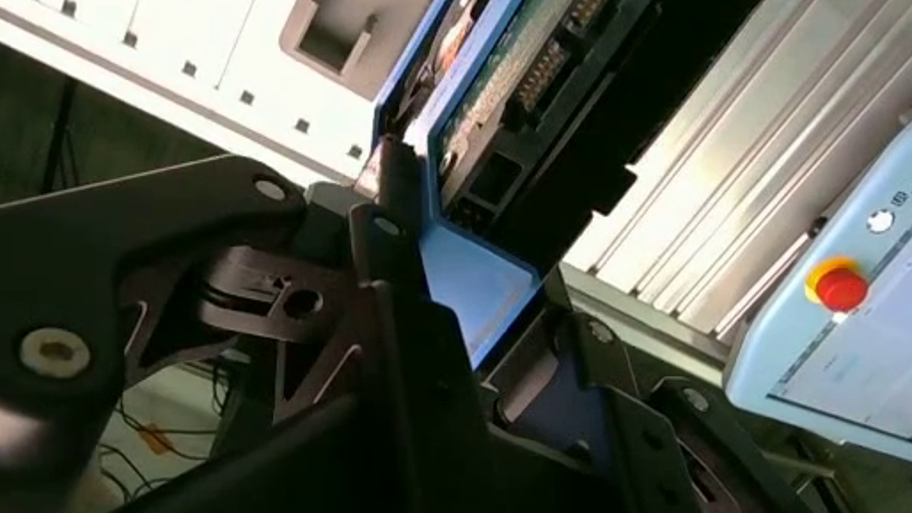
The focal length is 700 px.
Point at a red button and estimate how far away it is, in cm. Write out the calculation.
Position in the image: (840, 288)
Opposite edges: (824, 306), (857, 274)
Apparent size = sqrt((857 - 824)^2 + (306 - 274)^2) = 46 px
Real size: about 2.9 cm
Depth = focal length * real size / apparent size = 700 * 2.9 / 46 = 44.1 cm
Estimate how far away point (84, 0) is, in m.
0.431
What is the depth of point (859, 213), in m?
0.453
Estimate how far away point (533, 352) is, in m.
0.130
